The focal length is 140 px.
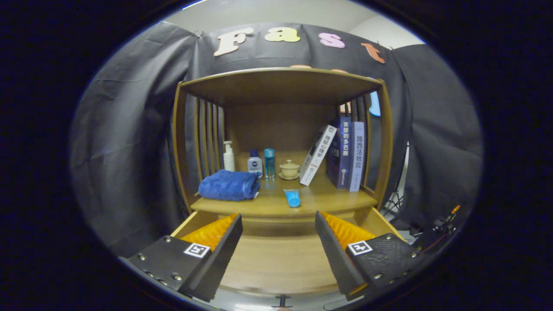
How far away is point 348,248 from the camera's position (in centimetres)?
6.6

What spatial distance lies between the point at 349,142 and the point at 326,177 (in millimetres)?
226

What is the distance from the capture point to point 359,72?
622 millimetres

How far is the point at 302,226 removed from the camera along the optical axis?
0.433 metres

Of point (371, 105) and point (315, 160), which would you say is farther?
point (371, 105)

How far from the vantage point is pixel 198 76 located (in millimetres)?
622

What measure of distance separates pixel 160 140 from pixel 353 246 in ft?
2.806

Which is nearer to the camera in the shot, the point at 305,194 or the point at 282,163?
the point at 305,194

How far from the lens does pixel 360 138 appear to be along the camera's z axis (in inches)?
14.74

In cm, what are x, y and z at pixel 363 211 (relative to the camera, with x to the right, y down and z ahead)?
(26.2, 17.9, 35.8)

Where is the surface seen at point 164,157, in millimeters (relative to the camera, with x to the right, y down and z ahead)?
(-628, -27, 586)

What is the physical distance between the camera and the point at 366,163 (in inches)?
15.41

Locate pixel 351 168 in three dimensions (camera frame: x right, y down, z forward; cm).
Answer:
(22.7, 2.7, 40.4)

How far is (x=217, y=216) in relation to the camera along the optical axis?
439mm

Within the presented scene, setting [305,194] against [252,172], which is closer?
[305,194]

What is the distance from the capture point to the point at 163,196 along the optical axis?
1.861 ft

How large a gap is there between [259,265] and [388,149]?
18.73 inches

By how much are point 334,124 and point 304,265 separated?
520 mm

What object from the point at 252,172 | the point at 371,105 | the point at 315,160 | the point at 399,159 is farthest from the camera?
the point at 399,159

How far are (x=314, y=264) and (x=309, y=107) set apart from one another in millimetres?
684

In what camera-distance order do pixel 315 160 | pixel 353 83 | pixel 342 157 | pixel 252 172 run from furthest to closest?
pixel 252 172, pixel 315 160, pixel 342 157, pixel 353 83

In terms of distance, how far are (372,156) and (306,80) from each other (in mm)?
662

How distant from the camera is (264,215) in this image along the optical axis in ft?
1.040
